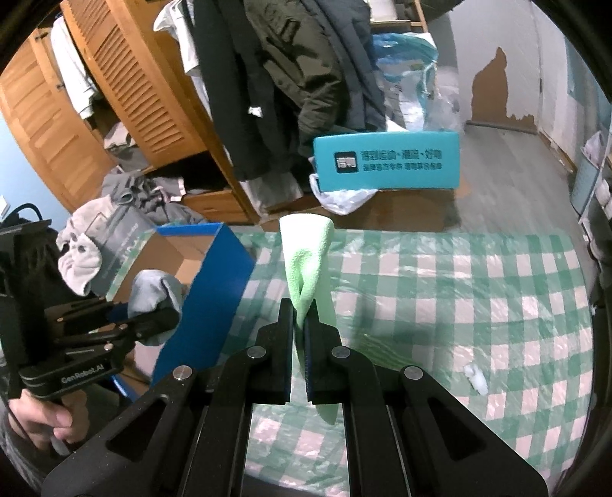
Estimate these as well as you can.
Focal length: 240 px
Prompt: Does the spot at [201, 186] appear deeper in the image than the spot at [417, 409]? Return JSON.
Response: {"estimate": true}

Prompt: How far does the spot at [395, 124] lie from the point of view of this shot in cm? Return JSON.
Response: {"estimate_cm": 45.6}

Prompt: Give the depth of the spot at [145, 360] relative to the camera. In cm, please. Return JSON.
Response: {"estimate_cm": 34.1}

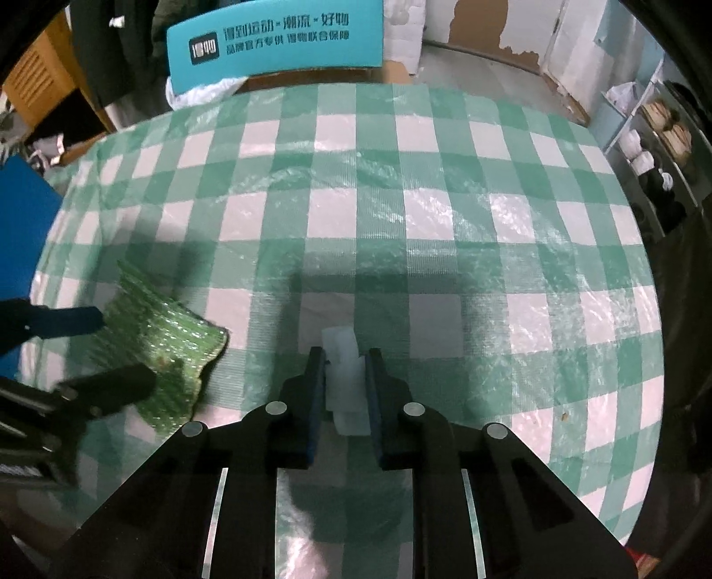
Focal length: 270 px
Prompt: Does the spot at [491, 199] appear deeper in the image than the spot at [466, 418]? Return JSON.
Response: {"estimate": true}

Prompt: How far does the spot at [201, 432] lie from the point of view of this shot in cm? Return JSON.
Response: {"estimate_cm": 6.0}

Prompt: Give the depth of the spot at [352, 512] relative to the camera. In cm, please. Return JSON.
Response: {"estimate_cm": 10.5}

